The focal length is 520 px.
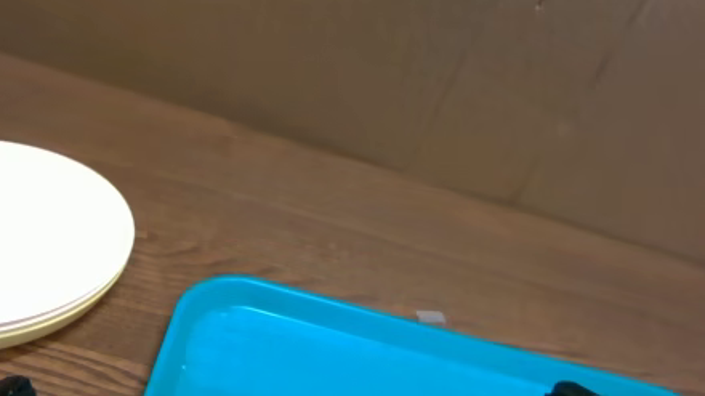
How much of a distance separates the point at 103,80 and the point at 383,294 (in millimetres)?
425

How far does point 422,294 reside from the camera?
0.439 m

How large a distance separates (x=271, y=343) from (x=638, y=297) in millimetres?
434

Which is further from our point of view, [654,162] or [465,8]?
[654,162]

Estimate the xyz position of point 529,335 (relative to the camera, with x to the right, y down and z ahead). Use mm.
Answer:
(145, 115, 447)

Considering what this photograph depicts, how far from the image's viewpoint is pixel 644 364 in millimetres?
473

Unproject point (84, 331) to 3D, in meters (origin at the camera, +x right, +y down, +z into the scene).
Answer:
(-0.155, 0.077, 0.281)

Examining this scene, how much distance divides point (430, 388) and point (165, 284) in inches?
7.43

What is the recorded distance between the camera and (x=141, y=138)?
0.491 m

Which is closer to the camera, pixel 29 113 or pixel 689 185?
pixel 29 113

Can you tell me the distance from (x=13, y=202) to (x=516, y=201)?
560mm

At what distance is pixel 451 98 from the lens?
0.605m

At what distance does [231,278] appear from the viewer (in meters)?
0.340

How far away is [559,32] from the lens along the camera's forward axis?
571mm

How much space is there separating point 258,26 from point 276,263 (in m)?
0.286

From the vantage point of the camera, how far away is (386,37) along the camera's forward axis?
56.7cm

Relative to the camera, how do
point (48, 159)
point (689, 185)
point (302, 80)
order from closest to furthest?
point (48, 159)
point (302, 80)
point (689, 185)

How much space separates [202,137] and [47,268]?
266mm

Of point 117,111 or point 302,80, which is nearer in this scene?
point 117,111

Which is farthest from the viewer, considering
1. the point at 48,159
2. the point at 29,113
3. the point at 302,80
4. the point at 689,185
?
the point at 689,185

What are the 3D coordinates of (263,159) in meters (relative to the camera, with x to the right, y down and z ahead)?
(-0.095, -0.040, 0.546)

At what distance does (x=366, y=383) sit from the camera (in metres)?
0.327

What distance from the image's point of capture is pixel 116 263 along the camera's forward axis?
0.307m
